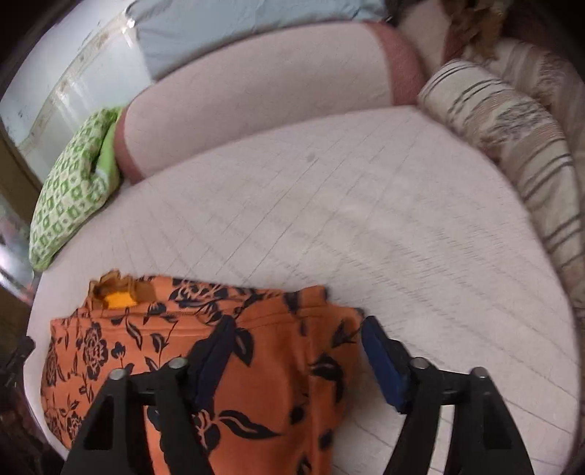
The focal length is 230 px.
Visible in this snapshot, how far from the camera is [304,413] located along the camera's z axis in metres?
0.113

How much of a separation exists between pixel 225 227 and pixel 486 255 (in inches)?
11.01

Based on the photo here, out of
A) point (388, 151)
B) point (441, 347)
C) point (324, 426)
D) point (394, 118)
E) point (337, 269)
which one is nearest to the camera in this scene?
point (324, 426)

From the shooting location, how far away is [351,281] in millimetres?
179

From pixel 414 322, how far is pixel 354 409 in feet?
0.256

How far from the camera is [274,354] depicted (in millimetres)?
130

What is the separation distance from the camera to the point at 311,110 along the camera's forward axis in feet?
1.268

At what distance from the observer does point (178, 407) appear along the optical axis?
0.166 ft

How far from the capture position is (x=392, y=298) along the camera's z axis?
0.162 meters

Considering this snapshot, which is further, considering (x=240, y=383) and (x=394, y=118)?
(x=394, y=118)

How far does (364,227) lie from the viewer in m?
0.206

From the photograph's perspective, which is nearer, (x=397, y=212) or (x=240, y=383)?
(x=240, y=383)

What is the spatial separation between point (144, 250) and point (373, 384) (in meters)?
0.321

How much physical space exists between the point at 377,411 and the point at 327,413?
0.039m

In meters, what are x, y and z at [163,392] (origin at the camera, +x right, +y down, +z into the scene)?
(-0.044, 0.046, 0.055)

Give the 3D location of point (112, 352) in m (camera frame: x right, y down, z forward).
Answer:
(-0.180, 0.096, 0.152)

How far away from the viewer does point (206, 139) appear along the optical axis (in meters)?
0.422

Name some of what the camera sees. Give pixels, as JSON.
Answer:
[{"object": "striped beige cushion", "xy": [512, 135]}]
